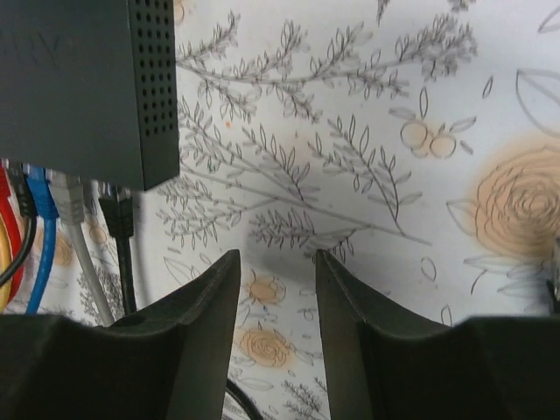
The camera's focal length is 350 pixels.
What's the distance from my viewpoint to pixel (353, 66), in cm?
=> Approximately 11.8 cm
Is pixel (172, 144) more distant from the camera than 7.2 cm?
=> Yes
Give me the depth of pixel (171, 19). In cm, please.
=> Approximately 13.1 cm
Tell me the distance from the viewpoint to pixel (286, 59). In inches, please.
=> Approximately 4.9 in
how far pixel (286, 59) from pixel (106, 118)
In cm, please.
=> Approximately 7.2 cm
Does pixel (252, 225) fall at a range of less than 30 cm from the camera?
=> Yes
